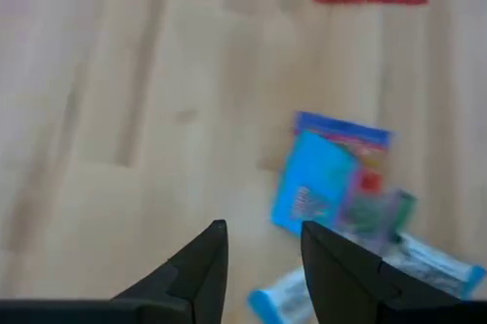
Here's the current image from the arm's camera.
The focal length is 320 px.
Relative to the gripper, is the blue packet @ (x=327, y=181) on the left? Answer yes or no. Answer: no
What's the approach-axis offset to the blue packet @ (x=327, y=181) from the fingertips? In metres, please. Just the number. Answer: 0.104
